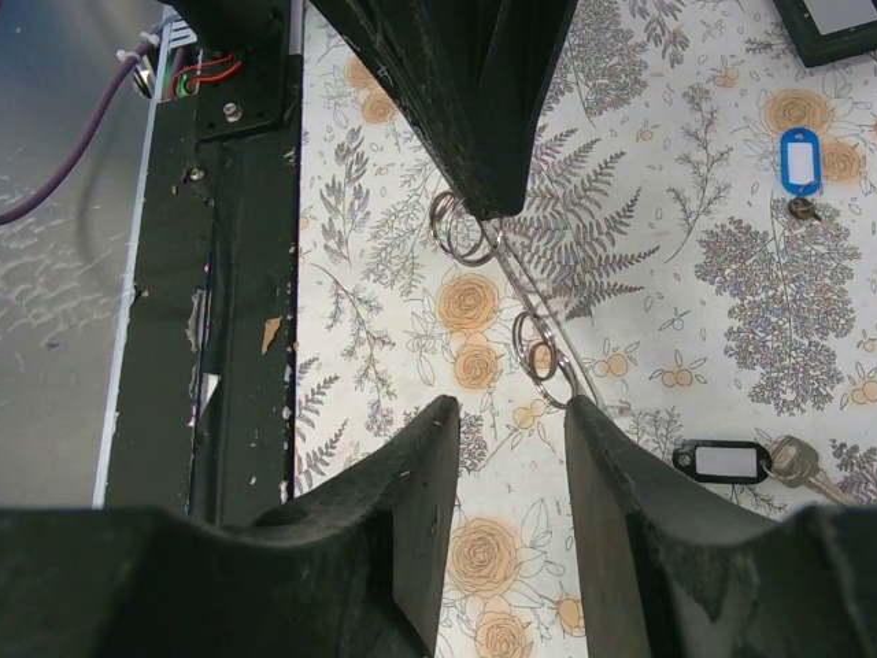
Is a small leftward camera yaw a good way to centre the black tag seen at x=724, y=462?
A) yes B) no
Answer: B
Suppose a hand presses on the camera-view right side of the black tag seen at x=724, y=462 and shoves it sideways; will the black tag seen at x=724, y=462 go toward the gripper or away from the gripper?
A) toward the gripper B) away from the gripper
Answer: A
